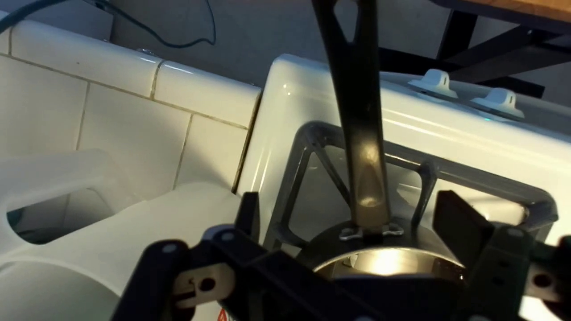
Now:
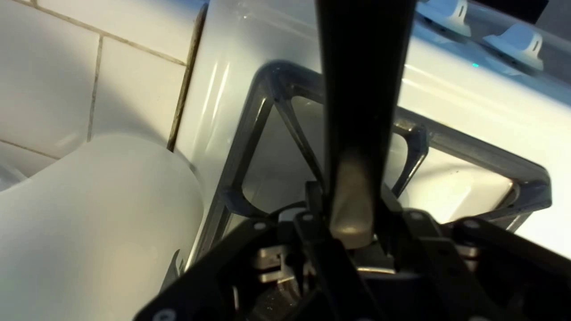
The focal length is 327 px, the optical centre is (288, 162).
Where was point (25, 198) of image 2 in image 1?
[146, 208]
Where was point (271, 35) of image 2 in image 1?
[307, 104]
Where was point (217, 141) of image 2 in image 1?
[269, 185]
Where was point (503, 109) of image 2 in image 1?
[493, 143]
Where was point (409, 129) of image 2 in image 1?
[419, 164]
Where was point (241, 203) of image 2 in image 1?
[289, 235]
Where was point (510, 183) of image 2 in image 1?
[521, 207]
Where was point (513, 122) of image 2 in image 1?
[504, 153]
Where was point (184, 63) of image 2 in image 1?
[247, 128]
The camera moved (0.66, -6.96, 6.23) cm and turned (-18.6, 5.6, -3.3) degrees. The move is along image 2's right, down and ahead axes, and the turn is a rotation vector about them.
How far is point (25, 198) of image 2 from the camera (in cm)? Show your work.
Same point in image 1: (146, 208)
Lens distortion: small
Without the rotation = (146, 208) rotated by (18.6, -5.6, 3.3) degrees = (105, 91)
Disparity in y = 91 - 198 = -107 px
Pixels from centre = 91 - 162 = -71 px
Depth = (focal length · move down - pixels from centre · move ahead) / disparity = (327 · (-6.96) - (-71) · 6.23) / (-107) = (-2275.92 - (-442.33)) / (-107) = -1833.59 / (-107) = 17.1 cm
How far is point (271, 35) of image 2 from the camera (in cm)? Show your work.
Same point in image 1: (307, 104)
Lens distortion: small
Without the rotation = (307, 104) rotated by (18.6, -5.6, 3.3) degrees = (282, -16)
Disparity in y = -16 - 35 = -51 px
Pixels from centre = -16 - 162 = -178 px
Depth = (focal length · move down - pixels from centre · move ahead) / disparity = (327 · (-6.96) - (-178) · 6.23) / (-51) = (-2275.92 - (-1108.94)) / (-51) = -1166.98 / (-51) = 22.9 cm
